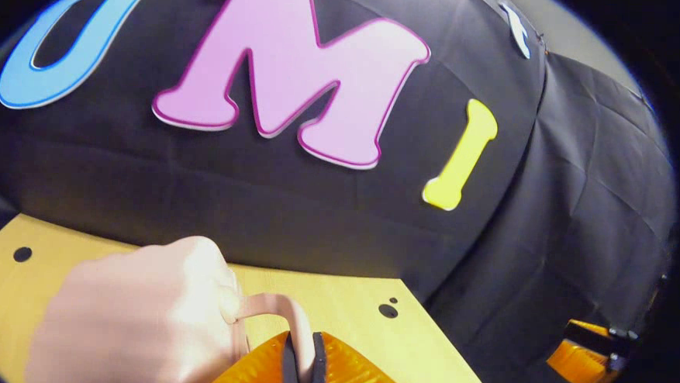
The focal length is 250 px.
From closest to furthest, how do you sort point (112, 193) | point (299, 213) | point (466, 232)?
point (112, 193)
point (299, 213)
point (466, 232)

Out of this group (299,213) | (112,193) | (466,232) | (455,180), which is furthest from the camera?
(466,232)

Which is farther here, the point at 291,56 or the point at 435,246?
the point at 435,246

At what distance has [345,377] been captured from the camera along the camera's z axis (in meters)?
0.073

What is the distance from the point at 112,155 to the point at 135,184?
0.069 meters

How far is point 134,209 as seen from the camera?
312 mm

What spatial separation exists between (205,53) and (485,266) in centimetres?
89.8

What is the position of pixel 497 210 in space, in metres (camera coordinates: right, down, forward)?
(0.513, 0.050, 0.689)

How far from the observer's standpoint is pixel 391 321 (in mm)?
496

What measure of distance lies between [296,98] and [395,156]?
0.226 m

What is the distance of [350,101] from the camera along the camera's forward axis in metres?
0.376

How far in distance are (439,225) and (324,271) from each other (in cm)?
32.9

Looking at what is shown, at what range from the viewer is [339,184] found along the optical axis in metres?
0.450

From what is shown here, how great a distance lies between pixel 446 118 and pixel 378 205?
25.8 cm

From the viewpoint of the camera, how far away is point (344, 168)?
436 mm

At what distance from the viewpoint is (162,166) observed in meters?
0.300

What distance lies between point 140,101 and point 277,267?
0.454 metres

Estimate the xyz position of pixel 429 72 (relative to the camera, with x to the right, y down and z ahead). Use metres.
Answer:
(0.178, -0.262, 0.407)

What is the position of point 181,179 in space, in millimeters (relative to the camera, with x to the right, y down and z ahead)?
(-240, -28, 326)

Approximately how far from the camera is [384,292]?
595 millimetres

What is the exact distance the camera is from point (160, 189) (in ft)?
1.043

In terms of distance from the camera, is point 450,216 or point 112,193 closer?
point 112,193

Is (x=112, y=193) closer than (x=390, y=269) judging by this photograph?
Yes
